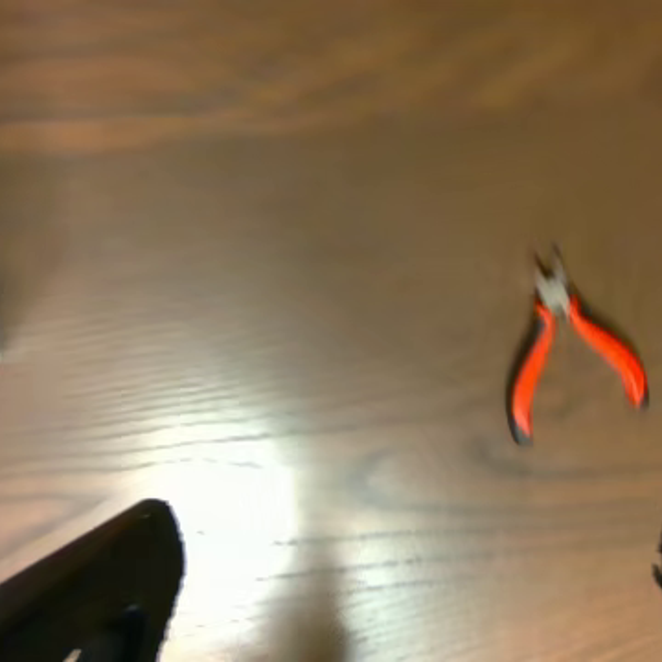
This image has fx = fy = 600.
If someone wants to set a spoon beside the handle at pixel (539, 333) on the same side as the gripper, which side, right or left, in the camera's view should they use? Answer: left
Would pulling the handle to the left bring it closer to the centre of the photo? Answer: yes
